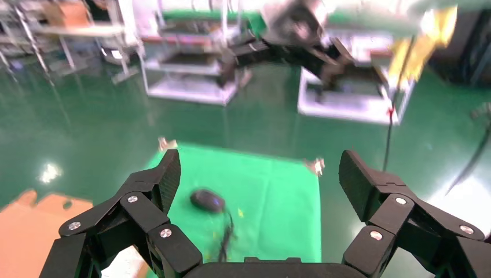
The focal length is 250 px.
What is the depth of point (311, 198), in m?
0.731
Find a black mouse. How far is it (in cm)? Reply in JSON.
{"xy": [205, 199], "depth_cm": 67.7}
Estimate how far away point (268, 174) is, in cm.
80.6
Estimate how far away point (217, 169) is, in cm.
81.4
